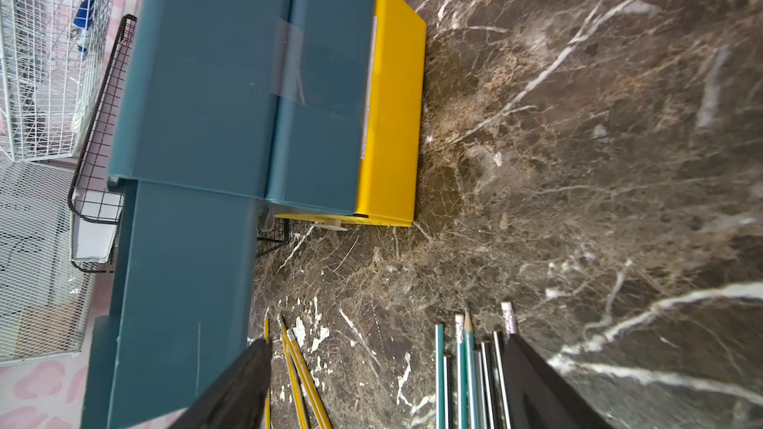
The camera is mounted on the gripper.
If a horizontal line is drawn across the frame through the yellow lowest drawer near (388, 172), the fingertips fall below it.
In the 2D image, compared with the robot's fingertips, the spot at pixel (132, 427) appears lower.
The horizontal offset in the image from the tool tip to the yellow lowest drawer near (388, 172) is 5 mm right.
